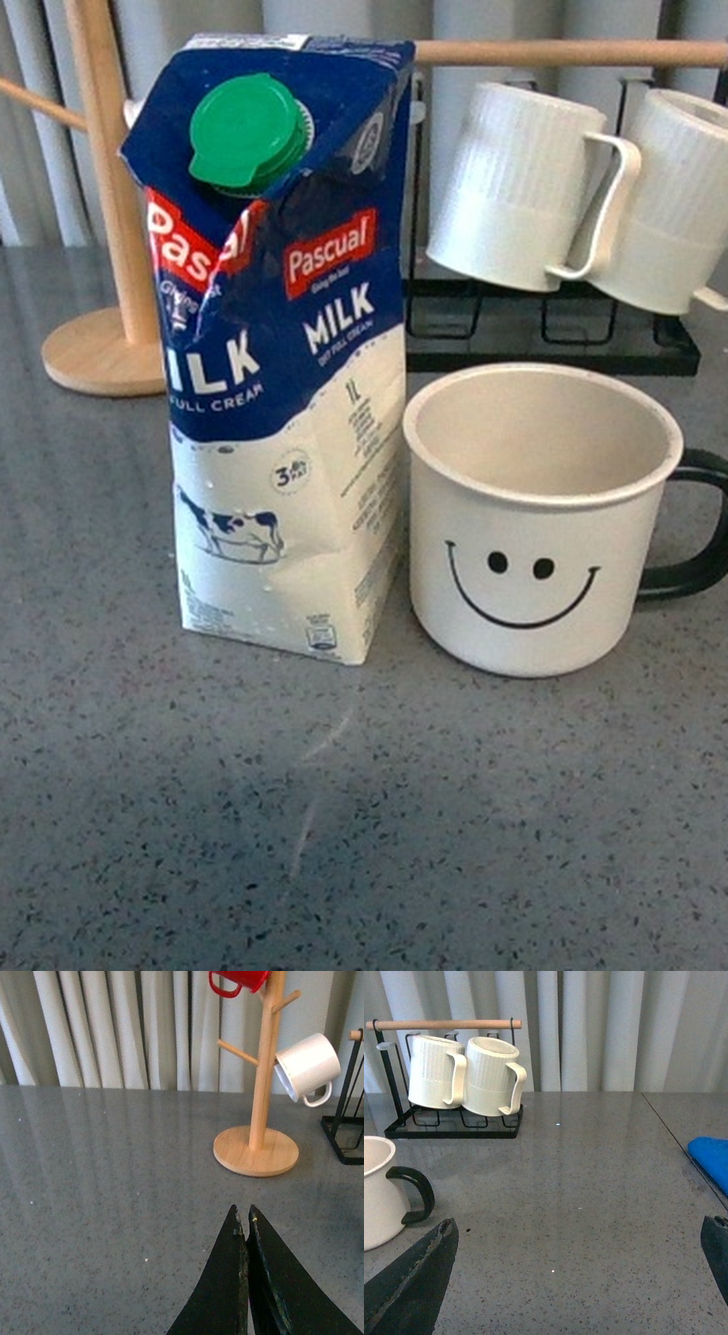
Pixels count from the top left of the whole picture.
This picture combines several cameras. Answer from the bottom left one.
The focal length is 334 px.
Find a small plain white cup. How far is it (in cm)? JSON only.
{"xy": [307, 1068], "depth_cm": 41.8}
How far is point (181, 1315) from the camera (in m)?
0.060
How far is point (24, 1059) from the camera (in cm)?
68.8
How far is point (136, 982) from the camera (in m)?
0.603
